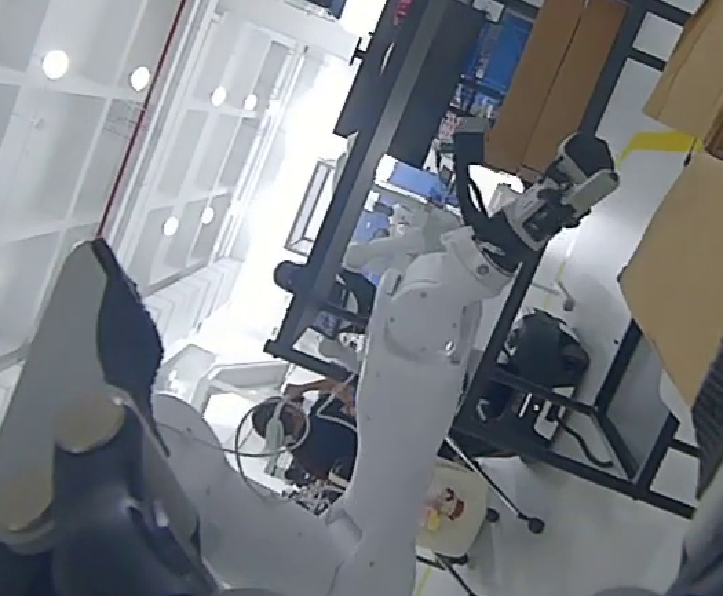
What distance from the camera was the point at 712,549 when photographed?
0.07 metres

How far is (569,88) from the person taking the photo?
3.326 feet

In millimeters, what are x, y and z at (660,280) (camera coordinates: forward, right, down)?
(426, 196, -4)

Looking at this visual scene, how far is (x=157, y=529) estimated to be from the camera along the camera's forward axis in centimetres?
8.1

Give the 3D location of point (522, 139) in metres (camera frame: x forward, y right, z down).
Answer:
(1.046, 0.254, -0.241)

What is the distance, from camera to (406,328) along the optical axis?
0.68 meters

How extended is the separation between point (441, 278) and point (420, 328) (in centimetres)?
5.3

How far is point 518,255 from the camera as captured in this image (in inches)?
25.70

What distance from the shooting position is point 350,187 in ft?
3.69

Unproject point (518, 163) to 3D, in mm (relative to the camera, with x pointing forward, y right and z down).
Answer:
(1054, 248, -203)

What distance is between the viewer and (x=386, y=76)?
3.537ft

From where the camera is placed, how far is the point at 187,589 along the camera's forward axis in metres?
0.07

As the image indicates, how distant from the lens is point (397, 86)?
1.08m
